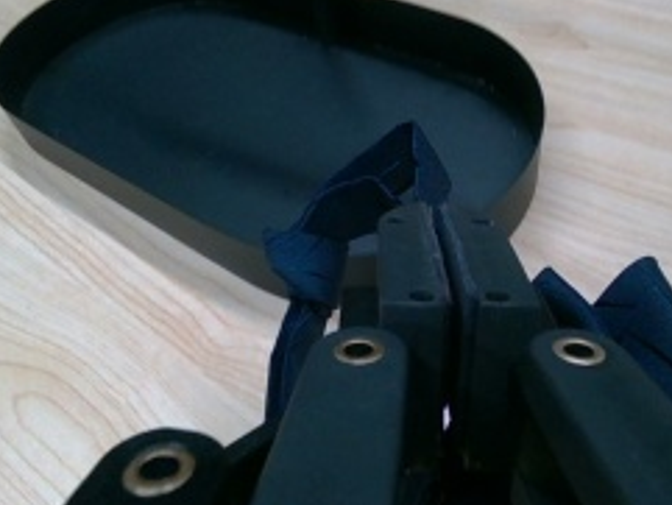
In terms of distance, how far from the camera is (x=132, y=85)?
1.106 ft

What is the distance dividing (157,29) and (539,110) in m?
0.25

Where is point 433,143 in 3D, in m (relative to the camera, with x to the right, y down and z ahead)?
(0.044, -0.049, 0.268)

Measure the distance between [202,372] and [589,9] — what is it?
27.6cm

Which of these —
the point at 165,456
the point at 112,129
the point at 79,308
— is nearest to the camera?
the point at 165,456

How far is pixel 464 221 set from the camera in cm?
10.7

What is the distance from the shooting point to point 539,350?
7.2cm

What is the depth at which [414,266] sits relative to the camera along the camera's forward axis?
0.295 feet

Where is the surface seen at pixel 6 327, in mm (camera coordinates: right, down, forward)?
(-126, 29, 245)

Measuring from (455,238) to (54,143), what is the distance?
23.0 cm

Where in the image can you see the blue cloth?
(352, 196)

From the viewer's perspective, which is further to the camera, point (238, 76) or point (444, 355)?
point (238, 76)

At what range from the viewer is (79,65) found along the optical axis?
359 millimetres

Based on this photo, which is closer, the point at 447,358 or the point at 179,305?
the point at 447,358

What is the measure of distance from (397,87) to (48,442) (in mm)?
209

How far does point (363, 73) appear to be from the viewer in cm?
30.8

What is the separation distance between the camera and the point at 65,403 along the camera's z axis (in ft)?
0.71

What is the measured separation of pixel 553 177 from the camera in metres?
0.25
